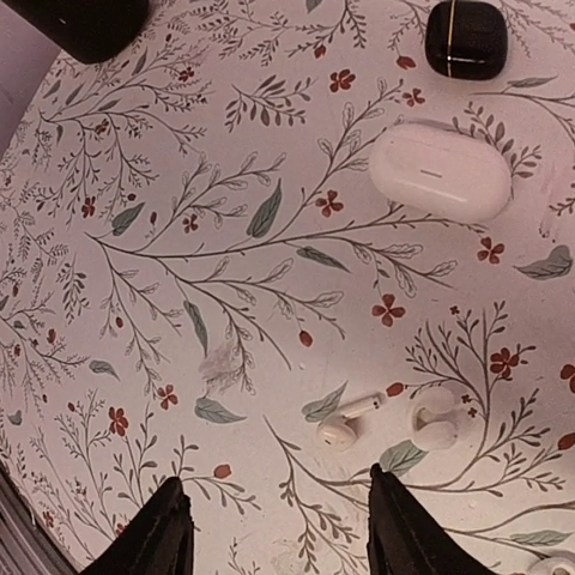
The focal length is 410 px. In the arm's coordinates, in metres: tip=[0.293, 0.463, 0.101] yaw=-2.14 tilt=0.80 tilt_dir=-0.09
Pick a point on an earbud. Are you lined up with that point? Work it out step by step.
Earbud: at (334, 430)
Going straight down, the gripper lands at: (366, 443)
Error right in the image ≈ -0.010 m
Error up in the image ≈ 0.008 m
Image right, in the arm's axes = (cos(yaw), sin(yaw)) = (cos(-2.14), sin(-2.14)) = (-0.539, -0.842)
Image up, in the arm's axes = (-sin(yaw), cos(yaw)) = (0.842, -0.539)
Move = error right · image right + error up · image up = -0.010 · (-0.539, -0.842) + 0.008 · (0.842, -0.539) = (0.012, 0.004) m
New position = tip + move = (0.293, 0.463) + (0.012, 0.004) = (0.305, 0.467) m
Length of the move = √(0.012² + 0.004²) = 0.013 m
Lined up (within 0.02 m)? 0.013 < 0.02, so yes
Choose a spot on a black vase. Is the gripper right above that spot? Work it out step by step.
Black vase: at (92, 30)
Going straight down, the gripper lands at: (366, 443)
Error right in the image ≈ -0.198 m
Error up in the image ≈ 0.332 m
Image right, in the arm's axes = (cos(yaw), sin(yaw)) = (cos(-2.14), sin(-2.14)) = (-0.539, -0.842)
Image up, in the arm's axes = (-sin(yaw), cos(yaw)) = (0.842, -0.539)
Move = error right · image right + error up · image up = -0.198 · (-0.539, -0.842) + 0.332 · (0.842, -0.539) = (0.386, -0.012) m
New position = tip + move = (0.293, 0.463) + (0.386, -0.012) = (0.679, 0.451) m
Length of the move = √(0.386² + (-0.012)²) = 0.386 m
Lined up (within 0.02 m)? 0.386 ≥ 0.02, so no
